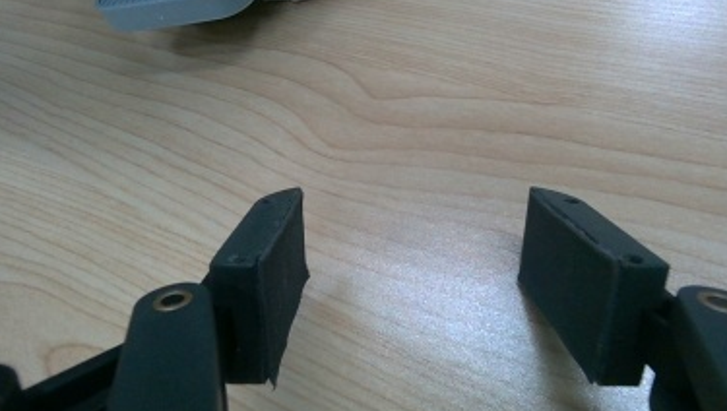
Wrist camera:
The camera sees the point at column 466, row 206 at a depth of 122 millimetres.
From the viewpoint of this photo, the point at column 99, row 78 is 197 millimetres away.
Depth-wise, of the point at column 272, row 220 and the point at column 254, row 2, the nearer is the point at column 272, row 220.
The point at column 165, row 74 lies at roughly 188 millimetres from the camera.
